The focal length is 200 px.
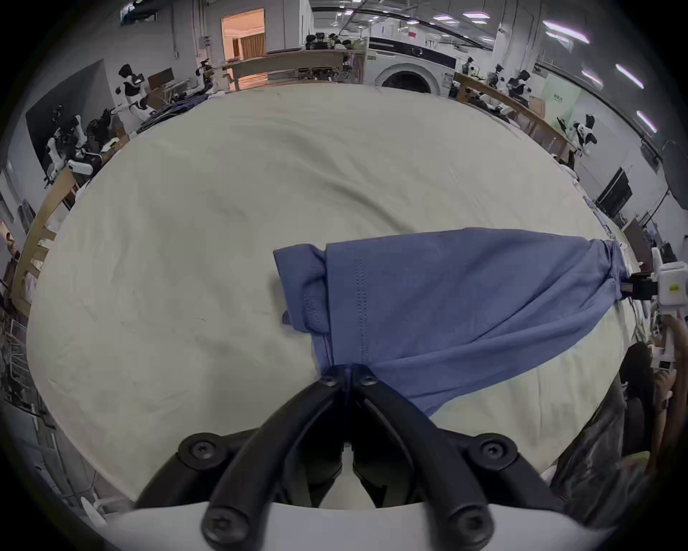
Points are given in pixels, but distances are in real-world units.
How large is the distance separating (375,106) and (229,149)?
0.335m

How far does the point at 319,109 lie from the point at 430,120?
24.2cm

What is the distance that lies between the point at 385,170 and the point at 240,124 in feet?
0.953

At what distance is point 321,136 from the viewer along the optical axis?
0.240 m

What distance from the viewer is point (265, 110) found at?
31.5 centimetres

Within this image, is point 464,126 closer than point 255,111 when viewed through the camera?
No

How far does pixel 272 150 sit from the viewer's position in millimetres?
213

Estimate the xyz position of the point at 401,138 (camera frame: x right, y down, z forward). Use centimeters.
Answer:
(8.7, -21.0, 25.8)

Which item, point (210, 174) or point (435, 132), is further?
point (435, 132)

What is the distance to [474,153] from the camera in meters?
0.273

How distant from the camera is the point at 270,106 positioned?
1.078ft

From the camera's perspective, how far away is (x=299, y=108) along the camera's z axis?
0.317m

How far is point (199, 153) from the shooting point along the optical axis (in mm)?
217

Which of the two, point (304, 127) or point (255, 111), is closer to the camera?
point (304, 127)

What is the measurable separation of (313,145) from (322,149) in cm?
1.5

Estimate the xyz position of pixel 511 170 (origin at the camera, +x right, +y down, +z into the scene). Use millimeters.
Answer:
(321, -203, 271)

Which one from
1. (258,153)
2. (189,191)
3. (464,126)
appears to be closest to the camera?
(189,191)

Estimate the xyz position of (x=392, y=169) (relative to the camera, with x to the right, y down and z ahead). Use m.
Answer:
(0.055, -0.119, 0.206)

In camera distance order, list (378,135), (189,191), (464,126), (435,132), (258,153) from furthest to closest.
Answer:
(464,126), (435,132), (378,135), (258,153), (189,191)

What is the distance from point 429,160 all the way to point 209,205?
26.6 centimetres

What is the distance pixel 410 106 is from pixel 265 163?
17.42 inches

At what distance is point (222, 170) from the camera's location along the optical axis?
0.191m

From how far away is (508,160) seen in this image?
29.9 centimetres
